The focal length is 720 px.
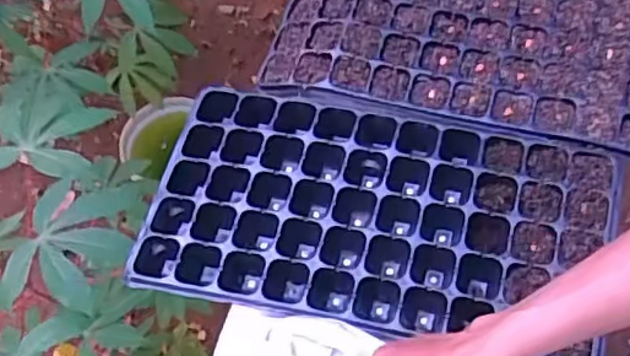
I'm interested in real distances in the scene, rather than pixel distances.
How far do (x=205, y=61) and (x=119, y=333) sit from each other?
87.8 cm

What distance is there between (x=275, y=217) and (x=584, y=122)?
0.39 m

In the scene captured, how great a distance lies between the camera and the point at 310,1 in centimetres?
101.9

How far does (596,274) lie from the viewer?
19.81 inches

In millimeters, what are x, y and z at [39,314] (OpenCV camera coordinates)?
(-476, 240, 1321)

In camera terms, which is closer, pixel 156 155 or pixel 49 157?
pixel 49 157

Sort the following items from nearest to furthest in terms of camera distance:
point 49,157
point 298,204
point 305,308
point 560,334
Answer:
point 560,334
point 305,308
point 298,204
point 49,157

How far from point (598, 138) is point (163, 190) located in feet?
1.74

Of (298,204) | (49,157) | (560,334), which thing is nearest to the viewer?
(560,334)

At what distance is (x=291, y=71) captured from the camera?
0.96m

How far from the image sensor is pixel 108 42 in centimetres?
170.3

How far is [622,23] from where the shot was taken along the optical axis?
0.92m

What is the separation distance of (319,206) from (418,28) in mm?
281

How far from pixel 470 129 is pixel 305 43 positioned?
25.7 centimetres

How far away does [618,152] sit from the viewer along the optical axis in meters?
0.83

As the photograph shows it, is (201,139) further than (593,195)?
Yes

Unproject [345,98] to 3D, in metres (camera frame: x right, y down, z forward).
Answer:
(0.039, -0.100, 0.920)

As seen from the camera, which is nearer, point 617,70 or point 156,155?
point 617,70

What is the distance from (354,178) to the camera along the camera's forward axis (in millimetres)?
895

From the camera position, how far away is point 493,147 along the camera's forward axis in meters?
0.86

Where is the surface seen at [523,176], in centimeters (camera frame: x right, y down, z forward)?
(24.6, -0.2, 82.9)

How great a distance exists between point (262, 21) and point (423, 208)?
1.25m

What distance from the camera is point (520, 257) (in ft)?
2.58
